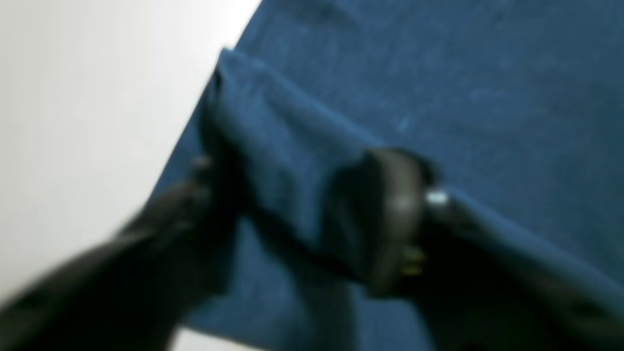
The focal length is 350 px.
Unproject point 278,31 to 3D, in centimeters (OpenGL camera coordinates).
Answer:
(-1.3, 5.3, -13.3)

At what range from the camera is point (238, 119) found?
0.401ft

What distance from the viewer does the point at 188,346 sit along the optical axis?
5.12 inches

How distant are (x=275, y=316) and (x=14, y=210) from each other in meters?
0.100

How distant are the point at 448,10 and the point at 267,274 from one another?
0.411ft

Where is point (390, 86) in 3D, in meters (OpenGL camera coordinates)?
(0.030, 0.034, -0.138)

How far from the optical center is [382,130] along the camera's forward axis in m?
0.134

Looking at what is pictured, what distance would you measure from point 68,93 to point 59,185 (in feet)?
0.110

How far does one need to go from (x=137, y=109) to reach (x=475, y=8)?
0.138m

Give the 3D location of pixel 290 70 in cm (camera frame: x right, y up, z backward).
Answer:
(-0.8, 3.8, -13.2)

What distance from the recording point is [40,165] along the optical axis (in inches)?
4.87

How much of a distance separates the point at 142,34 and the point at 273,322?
0.116m

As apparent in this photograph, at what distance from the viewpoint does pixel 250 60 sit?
5.14 inches

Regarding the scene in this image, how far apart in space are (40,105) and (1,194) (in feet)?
0.111

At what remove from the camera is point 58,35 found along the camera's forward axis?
126 millimetres

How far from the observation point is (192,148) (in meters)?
0.131

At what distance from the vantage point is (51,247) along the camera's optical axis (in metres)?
0.124

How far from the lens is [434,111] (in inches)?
5.51
